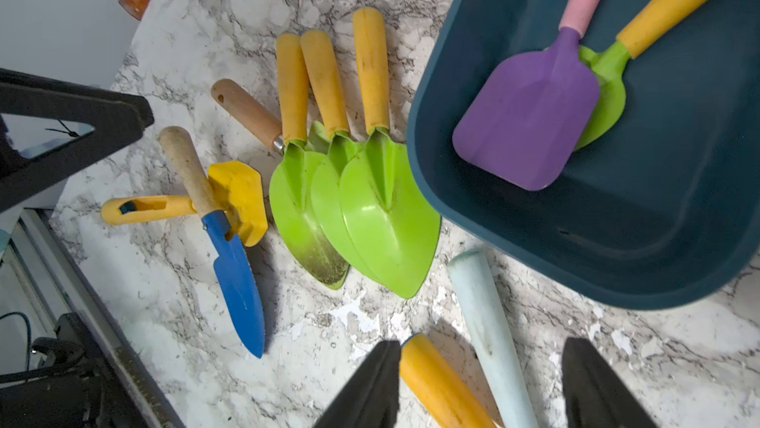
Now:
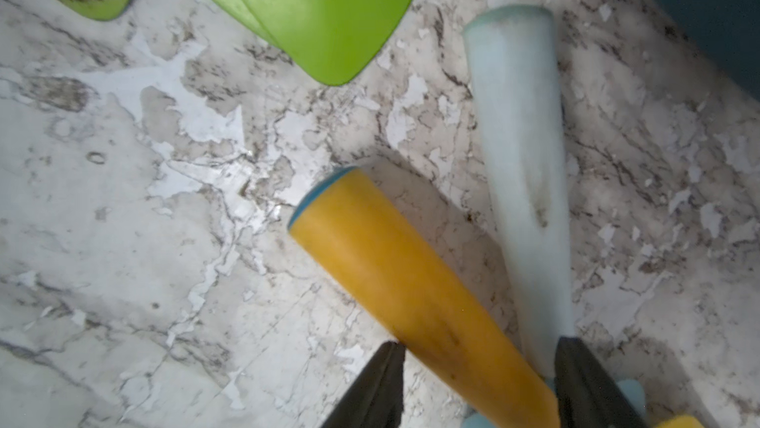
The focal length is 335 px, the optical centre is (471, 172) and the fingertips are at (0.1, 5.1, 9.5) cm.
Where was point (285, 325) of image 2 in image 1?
[399, 427]
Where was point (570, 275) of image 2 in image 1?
[516, 384]
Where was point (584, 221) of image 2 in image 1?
[538, 352]
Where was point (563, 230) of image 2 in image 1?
[504, 356]
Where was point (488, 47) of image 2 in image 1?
[456, 273]
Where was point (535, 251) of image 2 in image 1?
[490, 369]
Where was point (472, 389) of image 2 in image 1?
out of view
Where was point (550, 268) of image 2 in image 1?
[500, 379]
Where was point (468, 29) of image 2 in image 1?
[452, 264]
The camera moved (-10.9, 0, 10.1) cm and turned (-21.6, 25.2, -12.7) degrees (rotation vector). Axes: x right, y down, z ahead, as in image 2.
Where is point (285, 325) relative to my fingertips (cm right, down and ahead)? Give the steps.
Same point in image 1: (399, 427)
Lens distortion: small
Corrected for the turn = (399, 427) rotated by (21.6, -25.2, 12.7) degrees = (202, 262)
Parallax in x = 202 − 285 = -83 px
Pixels from centre = 202 − 471 = -269 px
Depth = (focal length × move right − pixels from centre × move ahead) ÷ parallax = (335 × (-10.9) − (-269) × 10.1) ÷ (-83) = (-3651.5 − (-2716.9)) ÷ (-83) = -934.6 ÷ (-83) = 11.3 cm
Right of the camera ≈ -6.4 cm
Down from the camera ≈ 4.8 cm
From the fingertips = (right, down, depth) − fingertips = (-6.4, 4.8, 11.3) − (0.1, 5.1, 9.5) = (-6.5, -0.3, 1.8) cm
Between the fingers? no
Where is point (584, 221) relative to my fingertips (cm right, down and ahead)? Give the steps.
Same point in image 1: (538, 352)
Lens distortion: small
Corrected for the turn = (538, 352) rotated by (21.6, -25.2, 12.7) degrees = (364, 207)
Parallax in x = 364 − 584 = -220 px
Pixels from centre = 364 − 471 = -107 px
Depth = (focal length × move right − pixels from centre × move ahead) ÷ parallax = (335 × (-10.9) − (-107) × 10.1) ÷ (-220) = (-3651.5 − (-1080.7)) ÷ (-220) = -2570.8 ÷ (-220) = 11.7 cm
Right of the camera = (x − centre x) × depth ÷ focal length = (584 − 471) × 11.7 ÷ 335 = 3.9 cm
Down from the camera = (y − centre y) × depth ÷ focal length = (221 − 172) × 11.7 ÷ 335 = 1.7 cm
From the fingertips = (right, down, depth) − fingertips = (3.9, 1.7, 11.7) − (0.1, 5.1, 9.5) = (3.8, -3.4, 2.2) cm
Between the fingers? no
